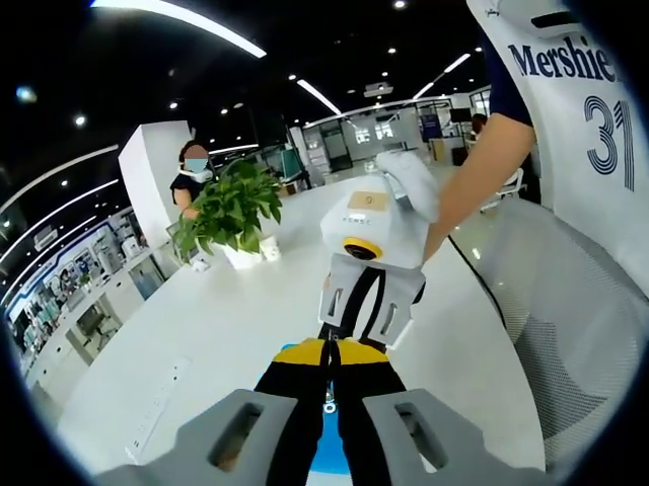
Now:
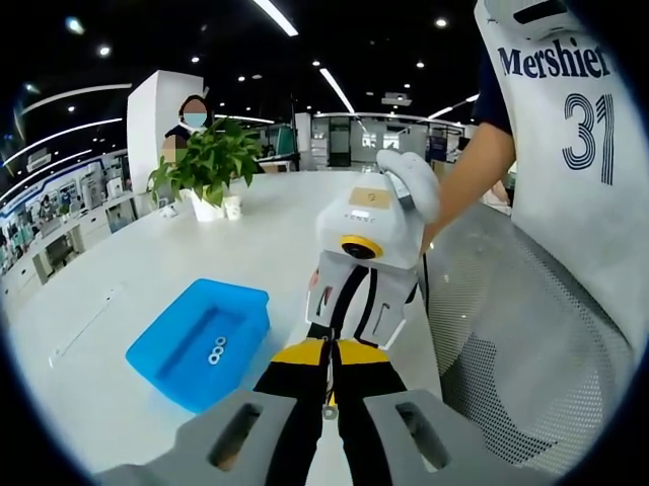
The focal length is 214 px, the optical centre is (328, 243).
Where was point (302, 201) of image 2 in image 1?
hidden
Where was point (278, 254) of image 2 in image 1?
hidden
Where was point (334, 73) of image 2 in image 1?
[311, 81]
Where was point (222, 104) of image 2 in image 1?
[212, 140]
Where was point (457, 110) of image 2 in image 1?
[439, 84]
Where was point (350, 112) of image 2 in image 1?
[337, 115]
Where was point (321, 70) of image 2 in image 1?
[299, 82]
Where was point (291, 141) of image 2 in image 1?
[295, 161]
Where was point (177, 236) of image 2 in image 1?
[222, 291]
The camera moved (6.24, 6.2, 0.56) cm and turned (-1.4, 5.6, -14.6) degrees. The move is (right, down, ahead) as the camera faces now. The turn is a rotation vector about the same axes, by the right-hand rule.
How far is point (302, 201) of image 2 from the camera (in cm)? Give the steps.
In image 1: hidden, so can't triangulate
Depth ≈ 81.8 cm
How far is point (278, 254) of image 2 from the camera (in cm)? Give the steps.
In image 1: hidden, so can't triangulate
Depth ≈ 43.8 cm
